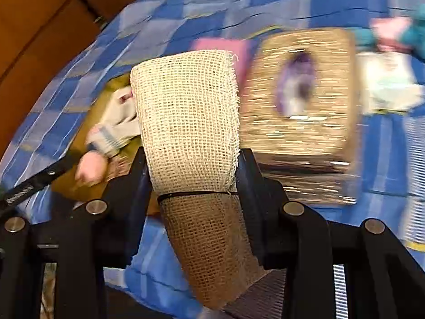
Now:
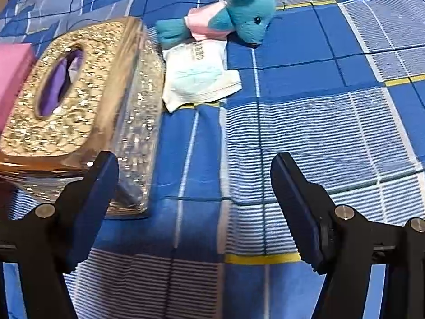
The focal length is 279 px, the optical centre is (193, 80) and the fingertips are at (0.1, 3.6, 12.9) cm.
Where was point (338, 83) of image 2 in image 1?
out of view
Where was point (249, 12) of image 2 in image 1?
out of view
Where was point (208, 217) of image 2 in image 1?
[395, 209]
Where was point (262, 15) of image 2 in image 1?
out of view
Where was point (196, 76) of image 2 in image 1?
[390, 87]
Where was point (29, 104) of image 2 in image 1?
[266, 104]
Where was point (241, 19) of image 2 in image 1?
[422, 37]
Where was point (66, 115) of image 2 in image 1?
[313, 119]
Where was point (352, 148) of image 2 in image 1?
out of view
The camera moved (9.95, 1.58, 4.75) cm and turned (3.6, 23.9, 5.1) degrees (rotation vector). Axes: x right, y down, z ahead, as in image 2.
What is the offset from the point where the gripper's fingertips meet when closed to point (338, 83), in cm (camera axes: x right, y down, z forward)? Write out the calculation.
Same point in image 1: out of view, so can't triangulate
Depth by eye ≈ 26.2 cm
Right of the camera ≈ 15.1 cm
Down from the camera ≈ 0.2 cm
Offset = (right, down, depth) − fingertips = (15.1, 0.2, 26.2) − (0.1, 3.6, 12.9) = (15.0, -3.4, 13.3) cm
Would closing now pinch that exact spot? no
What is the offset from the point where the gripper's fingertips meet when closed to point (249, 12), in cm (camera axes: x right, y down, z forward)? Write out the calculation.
Same point in image 1: out of view, so can't triangulate
Depth by eye ≈ 31.1 cm
Right of the camera ≈ 6.5 cm
Down from the camera ≈ -7.9 cm
Offset = (right, down, depth) − fingertips = (6.5, -7.9, 31.1) − (0.1, 3.6, 12.9) = (6.4, -11.5, 18.2) cm
Would closing now pinch that exact spot? no
